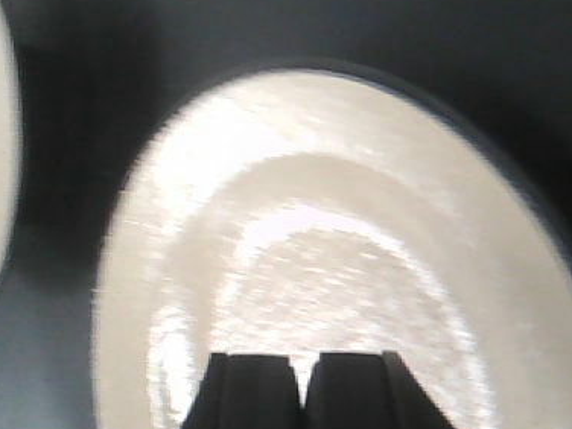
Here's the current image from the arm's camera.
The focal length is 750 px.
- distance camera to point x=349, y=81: 8 in
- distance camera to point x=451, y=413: 8 in
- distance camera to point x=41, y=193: 17 in
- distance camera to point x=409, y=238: 8 in
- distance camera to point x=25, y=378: 18 in
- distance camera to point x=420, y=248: 8 in
